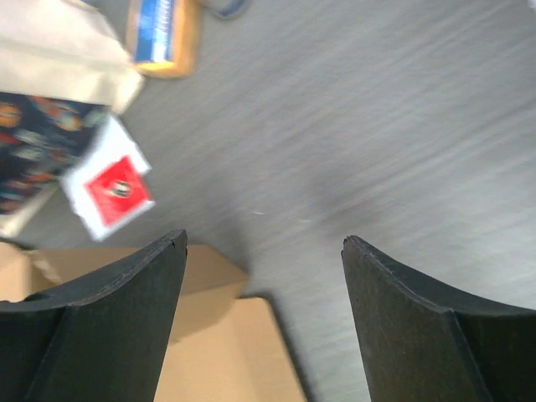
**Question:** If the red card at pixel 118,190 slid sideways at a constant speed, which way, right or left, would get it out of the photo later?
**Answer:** Right

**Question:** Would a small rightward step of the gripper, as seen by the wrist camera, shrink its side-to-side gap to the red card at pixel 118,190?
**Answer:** No

